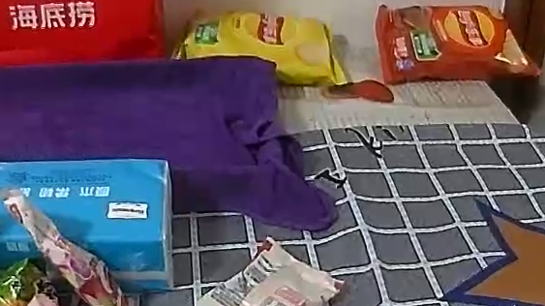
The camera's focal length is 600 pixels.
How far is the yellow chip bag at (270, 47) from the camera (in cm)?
66.7
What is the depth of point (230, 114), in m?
0.578
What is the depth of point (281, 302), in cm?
37.3
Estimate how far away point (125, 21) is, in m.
0.609
